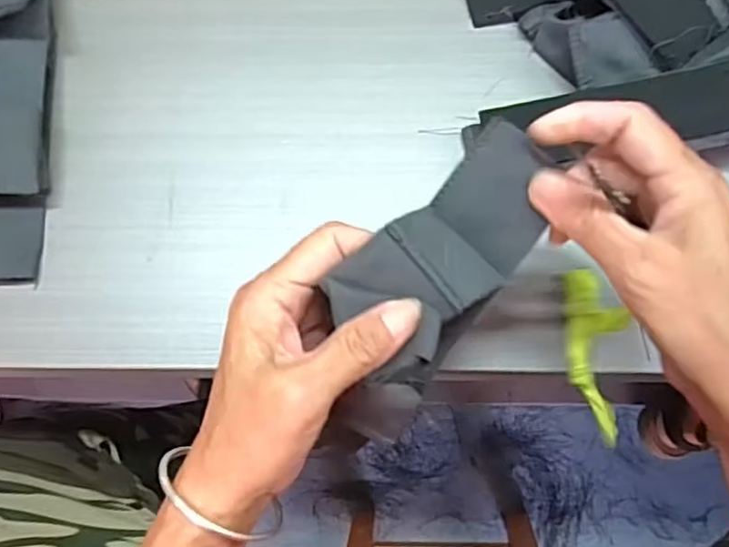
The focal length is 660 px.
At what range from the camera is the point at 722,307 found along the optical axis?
0.779 ft

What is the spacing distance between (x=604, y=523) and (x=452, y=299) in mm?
922

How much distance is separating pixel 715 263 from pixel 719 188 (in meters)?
0.03

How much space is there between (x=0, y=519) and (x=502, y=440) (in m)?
0.76

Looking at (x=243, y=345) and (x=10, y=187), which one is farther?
(x=10, y=187)

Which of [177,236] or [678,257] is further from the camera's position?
[177,236]

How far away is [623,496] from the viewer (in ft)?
3.36

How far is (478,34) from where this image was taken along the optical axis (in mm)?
417

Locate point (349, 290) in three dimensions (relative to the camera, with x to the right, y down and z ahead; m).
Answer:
(-0.005, 0.007, 0.265)

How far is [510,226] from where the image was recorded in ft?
0.90

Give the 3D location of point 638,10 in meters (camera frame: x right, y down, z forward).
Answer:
(0.159, -0.152, 0.372)

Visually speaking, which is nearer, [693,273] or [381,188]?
[693,273]

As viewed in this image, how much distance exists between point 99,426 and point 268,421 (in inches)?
15.12

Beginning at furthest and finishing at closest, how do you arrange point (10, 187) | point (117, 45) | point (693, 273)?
point (117, 45)
point (10, 187)
point (693, 273)

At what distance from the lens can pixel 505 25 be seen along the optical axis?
412 mm

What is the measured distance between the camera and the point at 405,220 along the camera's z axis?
26.9 centimetres

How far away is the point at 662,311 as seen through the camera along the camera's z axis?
9.62 inches

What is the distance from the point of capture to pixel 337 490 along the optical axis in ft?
3.52

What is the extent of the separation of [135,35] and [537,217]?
31.4 centimetres

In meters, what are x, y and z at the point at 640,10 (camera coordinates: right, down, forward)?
(0.160, -0.152, 0.372)

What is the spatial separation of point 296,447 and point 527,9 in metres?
0.31

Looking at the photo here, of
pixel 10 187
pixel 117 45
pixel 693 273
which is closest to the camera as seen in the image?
pixel 693 273

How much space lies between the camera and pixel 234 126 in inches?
17.03
